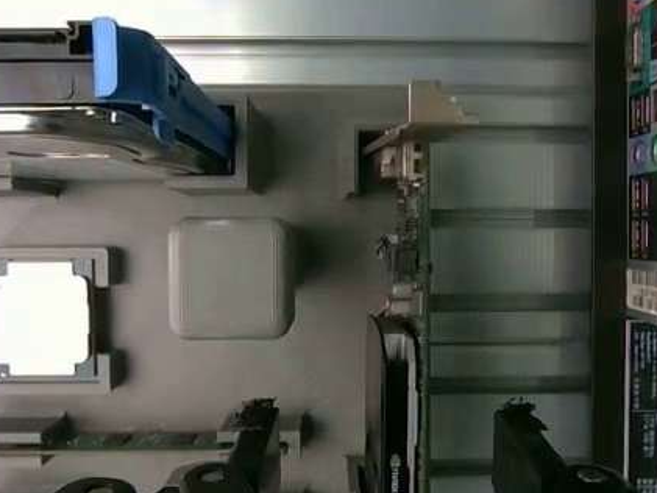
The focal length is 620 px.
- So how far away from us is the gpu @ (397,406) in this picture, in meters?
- The estimated depth of the gpu @ (397,406) from the camera is 0.207 meters.
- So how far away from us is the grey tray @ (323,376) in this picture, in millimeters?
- The camera sees the grey tray @ (323,376) at a depth of 283 millimeters.
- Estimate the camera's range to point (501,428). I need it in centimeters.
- The z-distance from the camera to point (501,428) is 13.6 centimeters.
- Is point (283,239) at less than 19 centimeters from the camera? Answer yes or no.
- yes
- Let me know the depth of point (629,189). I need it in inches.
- Relative to the camera, point (629,189) sits at a depth of 10.4 inches.
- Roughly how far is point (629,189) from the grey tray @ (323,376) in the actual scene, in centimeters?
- The Euclidean distance from point (629,189) to the grey tray @ (323,376) measures 16.0 centimeters.
